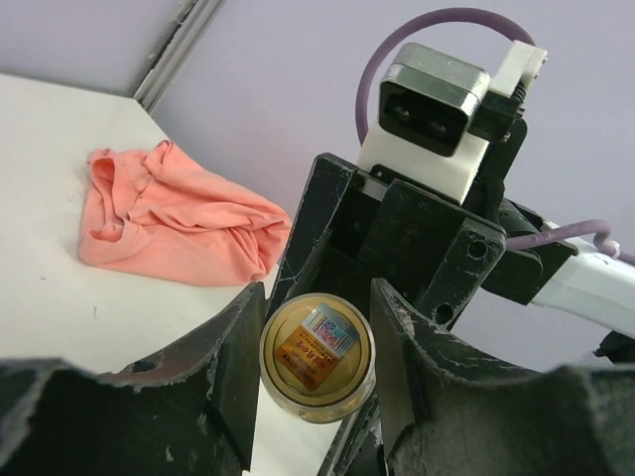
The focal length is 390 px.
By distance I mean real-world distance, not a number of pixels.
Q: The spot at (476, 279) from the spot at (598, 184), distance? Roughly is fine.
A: 56 cm
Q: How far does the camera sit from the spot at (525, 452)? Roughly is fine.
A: 4 cm
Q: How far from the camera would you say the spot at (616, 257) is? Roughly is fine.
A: 31 cm
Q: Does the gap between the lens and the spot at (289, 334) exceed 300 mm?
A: No
